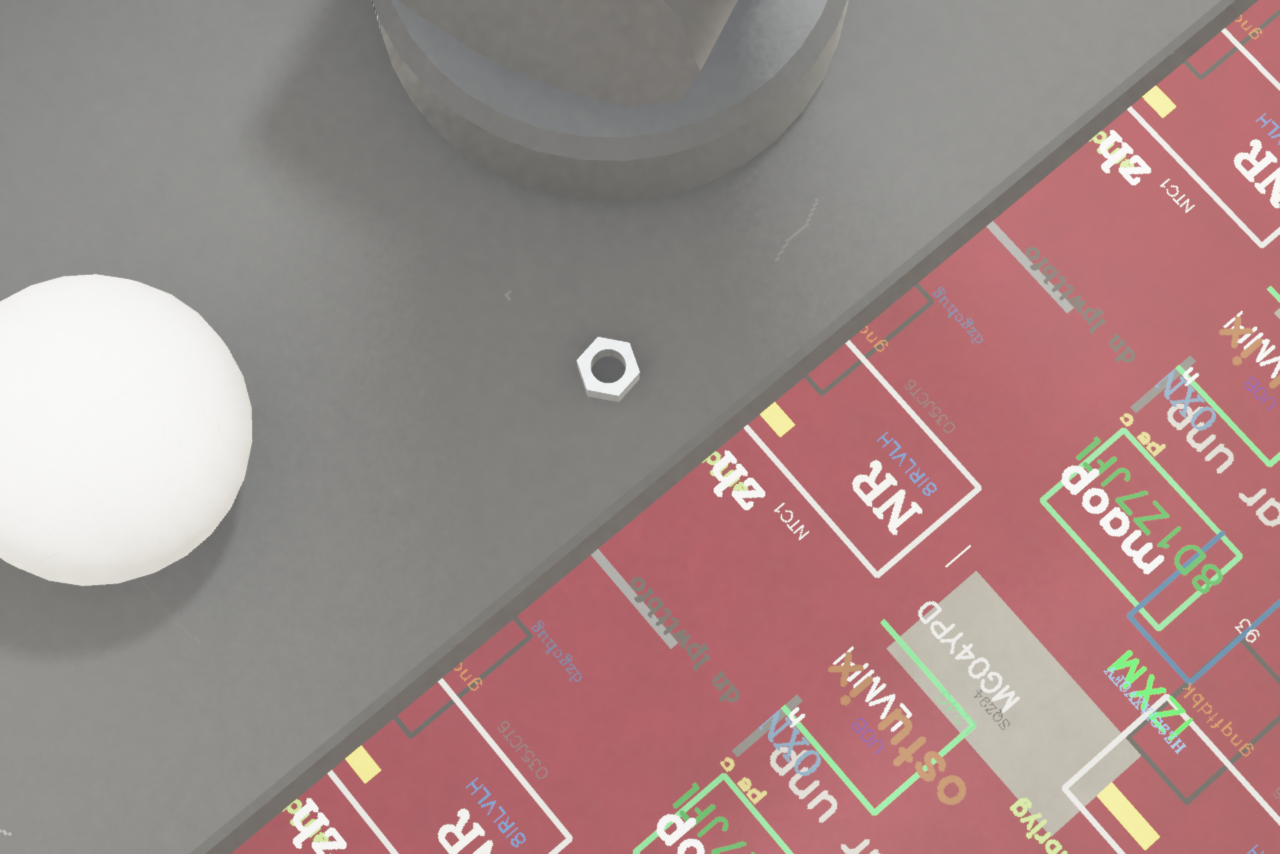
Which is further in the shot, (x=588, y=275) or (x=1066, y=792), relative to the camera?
(x=1066, y=792)

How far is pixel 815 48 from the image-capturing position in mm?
444

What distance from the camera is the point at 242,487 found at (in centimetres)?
45.3

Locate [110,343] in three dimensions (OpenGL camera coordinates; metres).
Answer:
(-0.107, 0.017, -0.395)

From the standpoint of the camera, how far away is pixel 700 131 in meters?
0.438

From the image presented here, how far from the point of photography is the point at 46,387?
1.277 feet

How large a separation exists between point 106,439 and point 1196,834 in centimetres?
109.1

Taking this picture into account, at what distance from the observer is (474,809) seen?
1.330 m

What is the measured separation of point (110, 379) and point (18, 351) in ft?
0.065

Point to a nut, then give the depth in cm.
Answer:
(602, 351), 45.5 cm

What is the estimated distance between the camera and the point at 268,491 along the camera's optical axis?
45.3cm

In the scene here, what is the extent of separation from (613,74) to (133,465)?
12.6 centimetres

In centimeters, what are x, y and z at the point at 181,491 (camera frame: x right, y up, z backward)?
(-9.4, -1.3, -40.2)

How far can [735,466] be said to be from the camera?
4.547 ft

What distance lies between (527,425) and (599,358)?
0.076 feet

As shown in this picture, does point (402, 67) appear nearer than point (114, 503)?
No

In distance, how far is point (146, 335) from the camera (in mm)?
400
